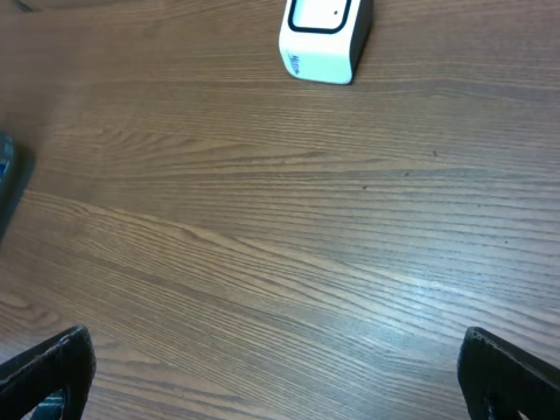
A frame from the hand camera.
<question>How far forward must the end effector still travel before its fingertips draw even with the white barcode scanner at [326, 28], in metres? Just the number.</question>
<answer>0.391</answer>
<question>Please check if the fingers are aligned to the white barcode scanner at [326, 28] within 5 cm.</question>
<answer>no</answer>
